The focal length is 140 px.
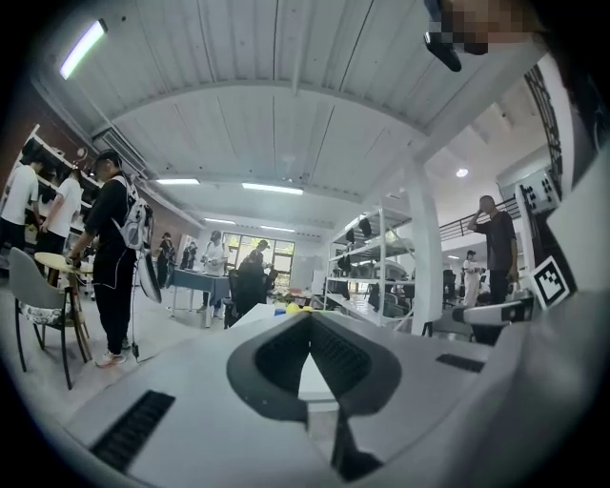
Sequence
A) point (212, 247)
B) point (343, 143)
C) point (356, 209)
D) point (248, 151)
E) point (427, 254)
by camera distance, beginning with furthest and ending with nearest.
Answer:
1. point (356, 209)
2. point (212, 247)
3. point (248, 151)
4. point (343, 143)
5. point (427, 254)

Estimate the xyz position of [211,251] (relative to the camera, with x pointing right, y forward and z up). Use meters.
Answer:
(-1.837, 2.458, -0.149)

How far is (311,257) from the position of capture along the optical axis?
5.33 metres

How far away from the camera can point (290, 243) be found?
17.619 feet

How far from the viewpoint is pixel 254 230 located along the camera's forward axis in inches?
202.57

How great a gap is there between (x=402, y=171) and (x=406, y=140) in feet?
1.62

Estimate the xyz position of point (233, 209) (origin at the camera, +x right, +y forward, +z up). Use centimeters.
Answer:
(-243.4, 442.5, 113.9)

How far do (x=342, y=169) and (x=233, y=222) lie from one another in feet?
13.34

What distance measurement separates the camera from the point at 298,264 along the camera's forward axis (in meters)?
5.27

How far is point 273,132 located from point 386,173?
6.547 ft

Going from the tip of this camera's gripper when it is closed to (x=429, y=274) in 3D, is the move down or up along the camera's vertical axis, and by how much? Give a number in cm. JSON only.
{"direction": "down", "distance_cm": 26.6}

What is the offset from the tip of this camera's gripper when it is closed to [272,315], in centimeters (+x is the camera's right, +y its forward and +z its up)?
(-20.6, 64.2, -35.2)

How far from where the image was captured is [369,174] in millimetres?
2455

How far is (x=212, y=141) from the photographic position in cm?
185.7

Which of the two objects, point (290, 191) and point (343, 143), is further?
point (290, 191)

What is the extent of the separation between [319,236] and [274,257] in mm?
1862

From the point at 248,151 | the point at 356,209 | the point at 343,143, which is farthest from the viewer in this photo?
the point at 356,209

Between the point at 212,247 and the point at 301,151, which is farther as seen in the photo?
the point at 212,247

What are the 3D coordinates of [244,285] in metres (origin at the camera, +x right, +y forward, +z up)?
(-0.740, 1.587, -0.498)

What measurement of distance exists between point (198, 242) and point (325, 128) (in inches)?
226.42

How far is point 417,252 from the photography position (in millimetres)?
1428

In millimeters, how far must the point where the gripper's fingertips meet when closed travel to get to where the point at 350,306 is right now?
2101

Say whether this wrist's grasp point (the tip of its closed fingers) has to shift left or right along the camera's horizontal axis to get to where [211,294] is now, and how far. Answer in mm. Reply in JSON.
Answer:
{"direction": "left", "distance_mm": 1409}

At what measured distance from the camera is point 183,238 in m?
4.30

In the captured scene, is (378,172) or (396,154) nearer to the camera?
(396,154)

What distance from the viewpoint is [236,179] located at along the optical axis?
2.78 metres

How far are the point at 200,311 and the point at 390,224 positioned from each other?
12.444 feet
